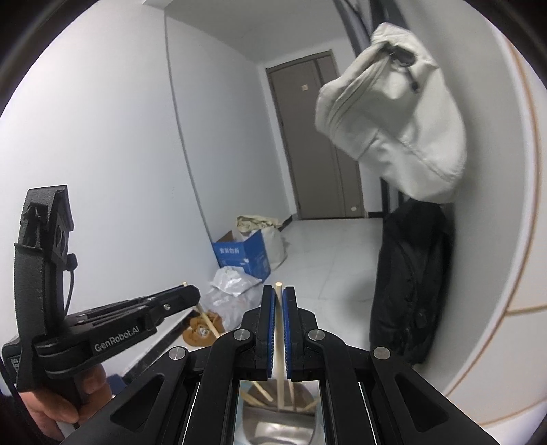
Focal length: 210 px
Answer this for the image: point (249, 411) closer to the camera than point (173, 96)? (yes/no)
yes
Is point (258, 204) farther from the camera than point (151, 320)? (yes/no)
yes
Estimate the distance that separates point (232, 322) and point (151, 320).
~1.102m
